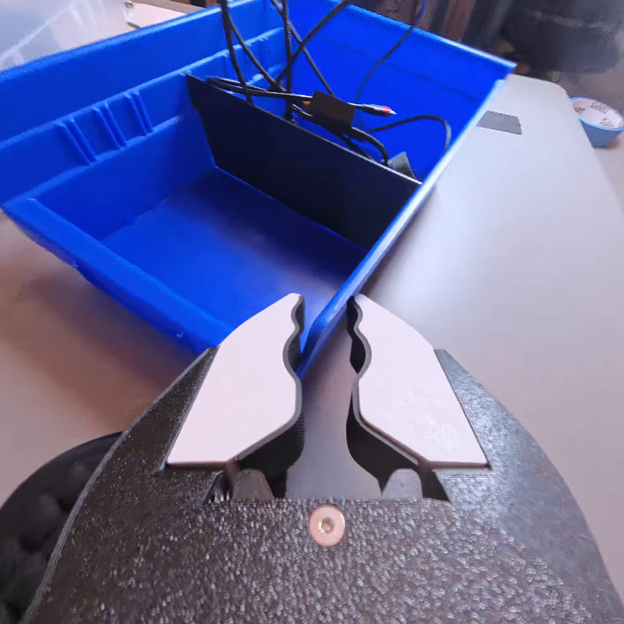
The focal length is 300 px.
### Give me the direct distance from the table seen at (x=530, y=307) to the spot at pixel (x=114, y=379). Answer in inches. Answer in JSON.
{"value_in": 12}

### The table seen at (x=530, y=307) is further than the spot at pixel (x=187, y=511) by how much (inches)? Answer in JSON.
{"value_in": 7}

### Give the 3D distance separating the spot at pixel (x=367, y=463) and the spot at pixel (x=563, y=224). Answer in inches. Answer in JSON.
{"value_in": 14}

